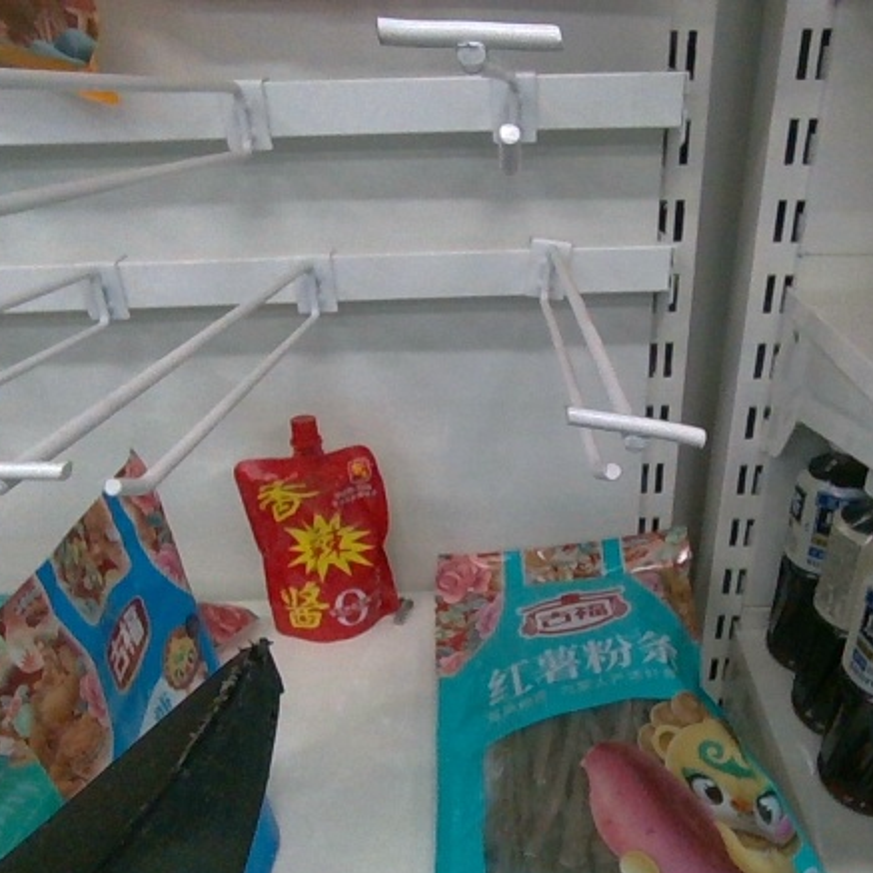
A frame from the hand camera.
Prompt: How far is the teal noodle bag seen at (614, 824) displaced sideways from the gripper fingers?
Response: right by 34 millimeters

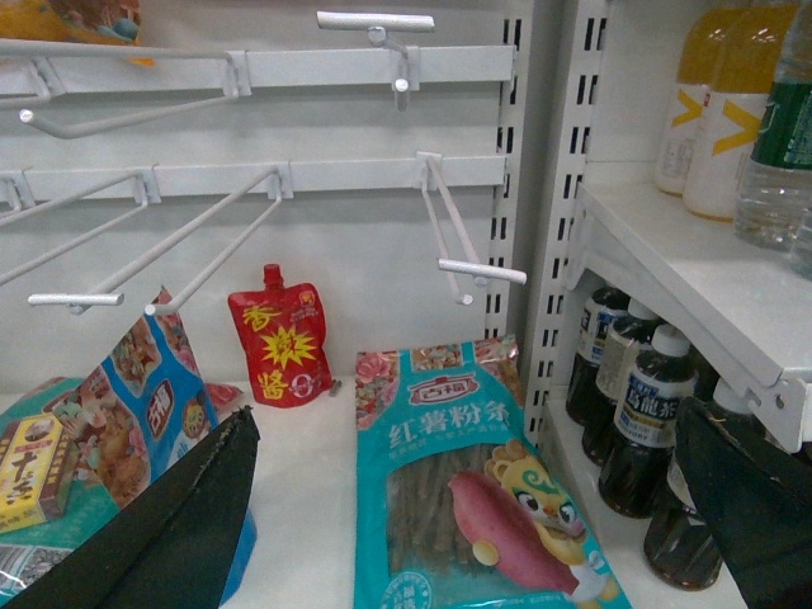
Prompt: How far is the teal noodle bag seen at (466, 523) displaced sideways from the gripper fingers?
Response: right by 31 millimeters

